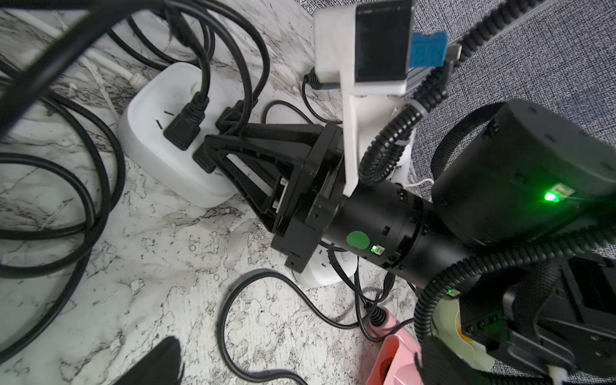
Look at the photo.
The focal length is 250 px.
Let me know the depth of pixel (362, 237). I'd say 16.1 cm.
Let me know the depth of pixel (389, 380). I'd say 28.1 cm.
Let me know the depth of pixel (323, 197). I'd say 14.2 cm.
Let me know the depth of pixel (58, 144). I'd say 15.3 cm.
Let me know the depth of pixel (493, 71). I'd say 69.1 cm.
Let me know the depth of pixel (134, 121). I'd say 16.3 cm.
